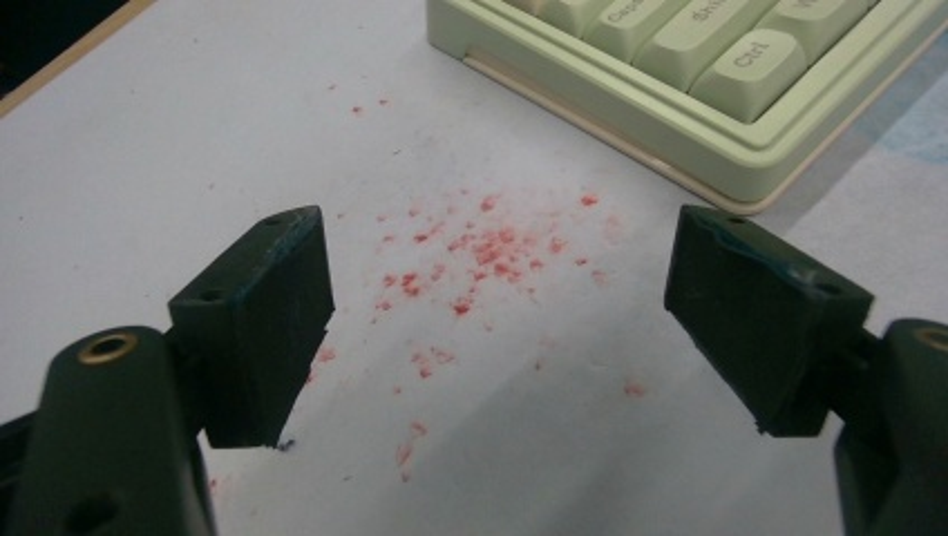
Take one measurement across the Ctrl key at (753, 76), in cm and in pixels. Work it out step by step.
Real size ≈ 1.7 cm
Edges: (727, 50), (774, 98)
Size in pixels = √((774 − 727)² + (98 − 50)²) = 67 px
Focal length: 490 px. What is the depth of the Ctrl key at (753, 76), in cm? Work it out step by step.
Distance from the camera = focal length × real size / size in pixels = 490 × 1.7 / 67 = 12.4 cm
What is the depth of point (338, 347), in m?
0.150
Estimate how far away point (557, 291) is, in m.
0.136
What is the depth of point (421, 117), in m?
0.188
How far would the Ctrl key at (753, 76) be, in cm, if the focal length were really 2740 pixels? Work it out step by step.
Distance from the camera = focal length × real size / size in pixels = 2740 × 1.7 / 67 = 69.5 cm
